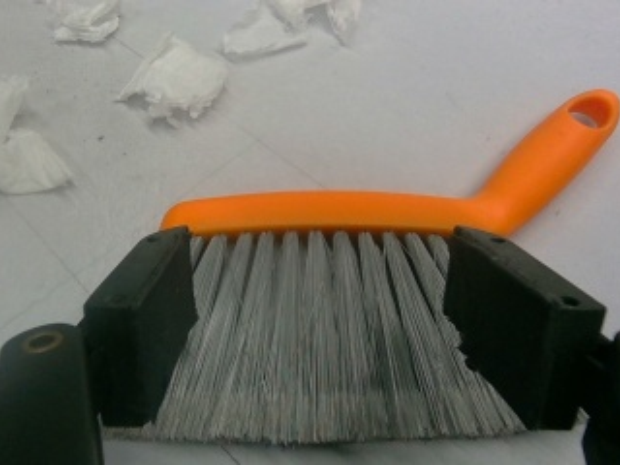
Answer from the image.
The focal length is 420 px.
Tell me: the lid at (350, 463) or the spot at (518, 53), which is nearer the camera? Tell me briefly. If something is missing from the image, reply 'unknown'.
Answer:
unknown
